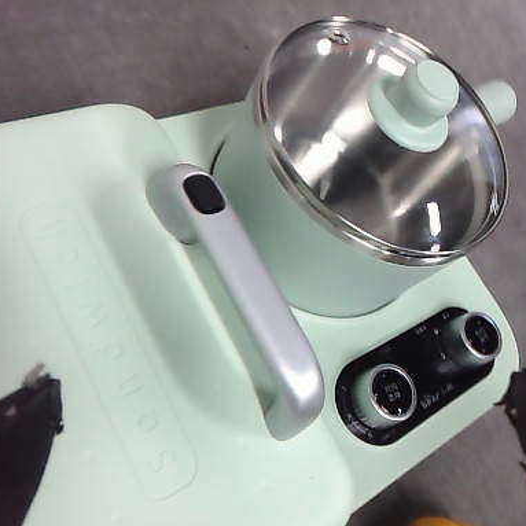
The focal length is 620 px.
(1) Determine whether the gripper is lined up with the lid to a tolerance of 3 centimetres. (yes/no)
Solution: No
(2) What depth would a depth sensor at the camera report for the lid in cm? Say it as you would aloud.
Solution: Thirty-three centimetres
